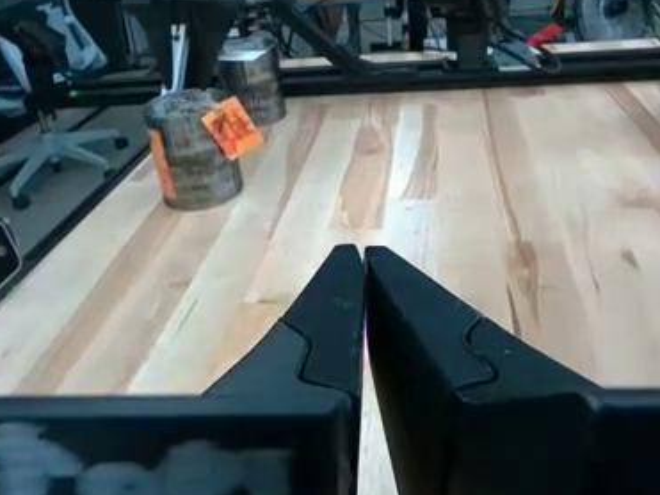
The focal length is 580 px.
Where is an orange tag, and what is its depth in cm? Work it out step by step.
Pixel: (226, 120)
Endpoints: (217, 107), (247, 151)
Span in pixels = √((247 − 217)² + (151 − 107)²) = 53 px
Physical span ≈ 4.7 cm
Distance = focal length × physical span / span in pixels = 580 × 4.7 / 53 = 51.4 cm
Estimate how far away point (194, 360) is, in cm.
35.2
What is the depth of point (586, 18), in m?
3.061
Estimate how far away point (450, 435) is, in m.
0.063
